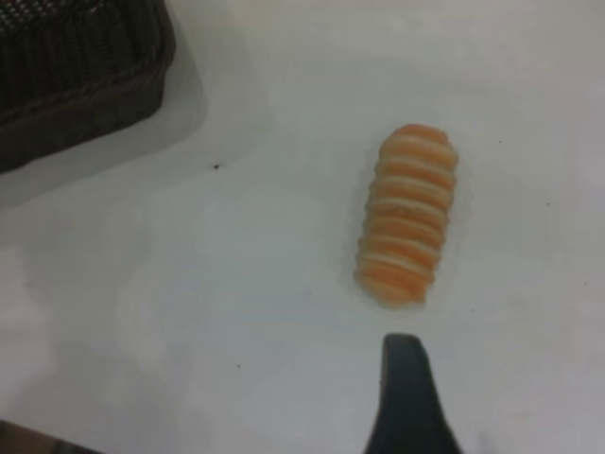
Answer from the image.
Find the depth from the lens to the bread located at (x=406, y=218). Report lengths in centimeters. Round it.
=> I'd say 42 cm.
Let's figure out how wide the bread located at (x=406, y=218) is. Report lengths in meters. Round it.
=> About 0.06 m, judging by the image.
